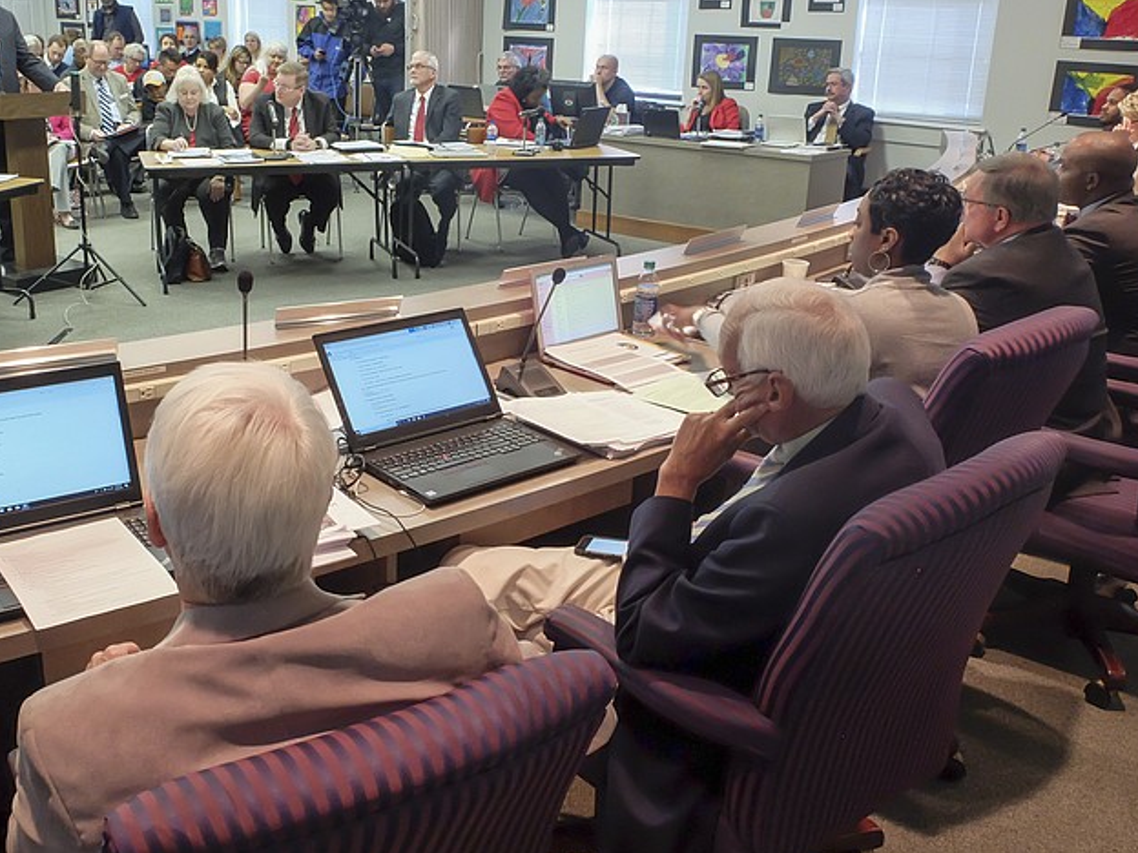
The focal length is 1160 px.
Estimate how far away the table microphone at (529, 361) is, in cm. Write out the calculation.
Edges: (556, 267), (553, 396)
True span across the view ≈ 31.8 cm
Span in pixels = √((556 − 553)² + (396 − 267)²) = 129 px
Depth = focal length × true span / span in pixels = 1160 × 31.8 / 129 = 286.0 cm
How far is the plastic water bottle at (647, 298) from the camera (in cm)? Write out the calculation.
Edges: (648, 260), (644, 336)
True span across the view ≈ 22.0 cm
Span in pixels = √((648 − 644)² + (336 − 260)²) = 76 px
Depth = focal length × true span / span in pixels = 1160 × 22.0 / 76 = 335.8 cm
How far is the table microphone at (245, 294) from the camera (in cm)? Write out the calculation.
Edges: (245, 269), (245, 360)
True span across the view ≈ 17.7 cm
Span in pixels = 360 − 269 = 91 px
Depth = focal length × true span / span in pixels = 1160 × 17.7 / 91 = 225.6 cm
